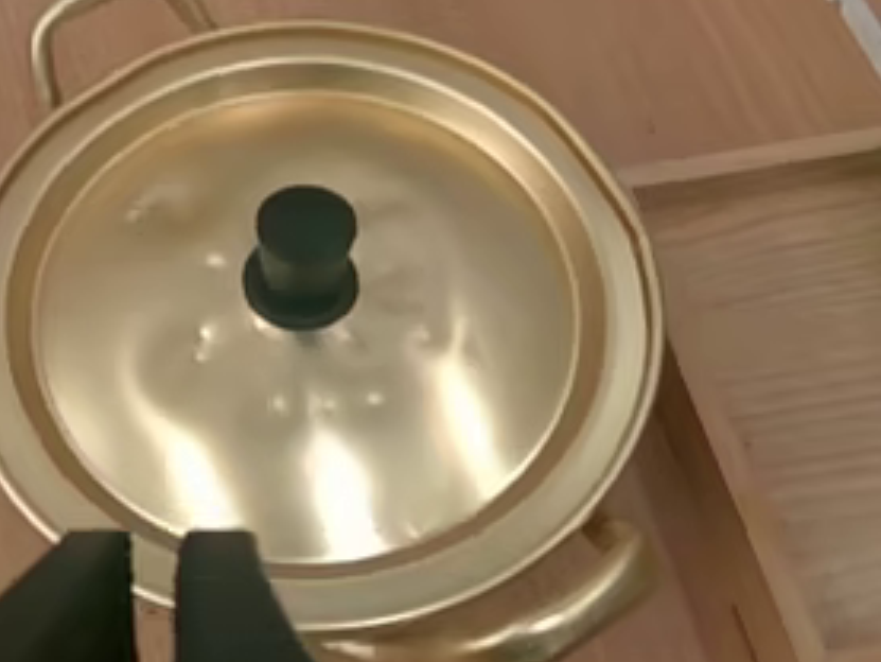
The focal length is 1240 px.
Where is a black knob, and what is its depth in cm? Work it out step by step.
Pixel: (303, 275)
Edges: (302, 186), (302, 329)
Span in the image = 329 - 186 = 143 px
Real span: about 3.3 cm
Depth = focal length * real span / span in the image = 1240 * 3.3 / 143 = 28.6 cm
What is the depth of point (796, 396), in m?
0.36
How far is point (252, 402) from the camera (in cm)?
28.4
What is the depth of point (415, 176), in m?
0.32
